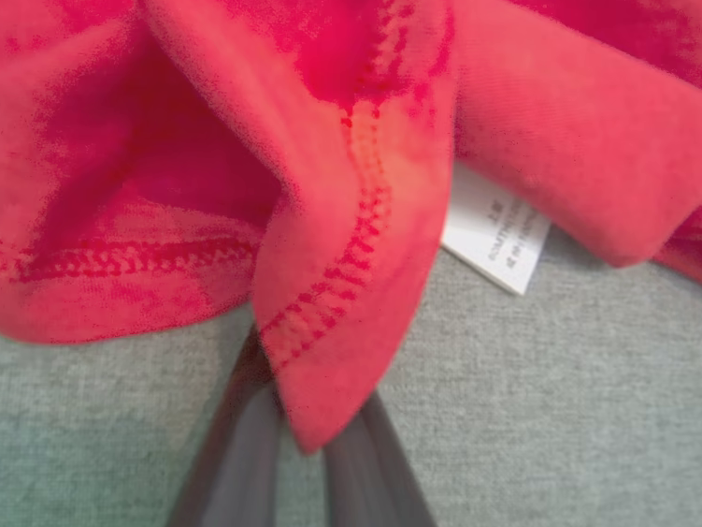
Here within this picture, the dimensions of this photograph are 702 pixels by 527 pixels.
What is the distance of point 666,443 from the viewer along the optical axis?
0.127 meters

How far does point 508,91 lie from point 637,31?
0.178 feet

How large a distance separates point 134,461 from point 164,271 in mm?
34

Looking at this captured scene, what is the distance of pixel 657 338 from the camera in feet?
0.422

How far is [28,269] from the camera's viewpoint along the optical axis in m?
0.066

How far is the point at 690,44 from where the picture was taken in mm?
115

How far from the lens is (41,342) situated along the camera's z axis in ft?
0.227

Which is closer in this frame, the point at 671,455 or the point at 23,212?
the point at 23,212

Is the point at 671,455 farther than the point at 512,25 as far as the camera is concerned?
Yes

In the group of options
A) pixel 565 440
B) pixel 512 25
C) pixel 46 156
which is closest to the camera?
pixel 46 156

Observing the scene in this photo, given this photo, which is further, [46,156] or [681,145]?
[681,145]

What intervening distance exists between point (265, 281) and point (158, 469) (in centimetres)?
4.1

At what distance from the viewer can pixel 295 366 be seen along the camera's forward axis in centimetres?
6.7

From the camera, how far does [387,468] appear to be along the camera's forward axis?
0.213ft

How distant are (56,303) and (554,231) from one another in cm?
11.1

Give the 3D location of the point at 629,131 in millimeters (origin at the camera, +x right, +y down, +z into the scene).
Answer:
(57, -27, 101)

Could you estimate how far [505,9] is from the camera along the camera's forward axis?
0.089 metres

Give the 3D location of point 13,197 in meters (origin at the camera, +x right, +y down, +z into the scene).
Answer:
(-0.051, -0.010, 0.062)

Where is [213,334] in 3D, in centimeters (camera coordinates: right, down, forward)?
(-2.6, 1.3, 8.2)

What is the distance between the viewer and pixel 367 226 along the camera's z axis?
0.062 m

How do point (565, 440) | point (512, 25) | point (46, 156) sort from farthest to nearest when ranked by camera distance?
point (565, 440) → point (512, 25) → point (46, 156)

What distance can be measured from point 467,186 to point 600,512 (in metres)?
0.086

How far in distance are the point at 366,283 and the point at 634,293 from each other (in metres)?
0.096
